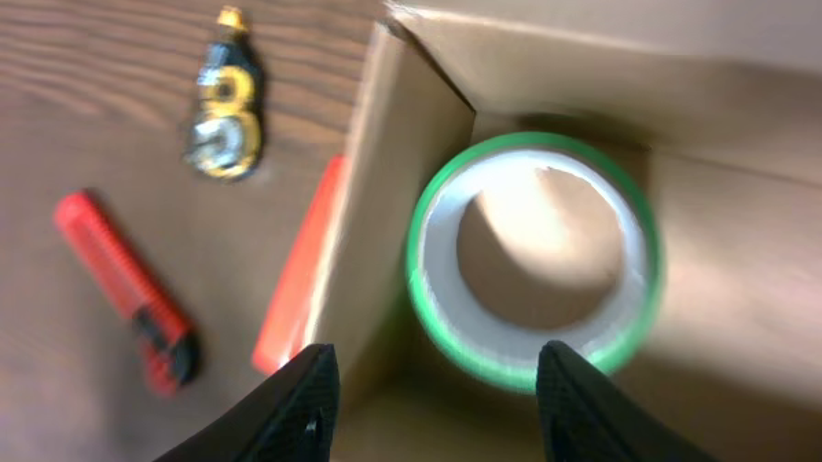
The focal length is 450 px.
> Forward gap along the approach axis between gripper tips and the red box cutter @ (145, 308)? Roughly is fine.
About 14 centimeters along the axis.
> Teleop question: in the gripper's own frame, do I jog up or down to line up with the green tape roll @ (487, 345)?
Shift down.
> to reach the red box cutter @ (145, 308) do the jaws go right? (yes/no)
No
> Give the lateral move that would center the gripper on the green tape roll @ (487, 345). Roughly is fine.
I'd say 2 centimeters right.
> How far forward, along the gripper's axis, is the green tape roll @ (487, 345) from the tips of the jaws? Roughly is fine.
Estimated 6 centimeters.
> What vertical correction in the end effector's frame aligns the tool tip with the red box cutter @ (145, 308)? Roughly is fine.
The gripper should go 9 centimeters down.
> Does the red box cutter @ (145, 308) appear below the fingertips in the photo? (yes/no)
No.
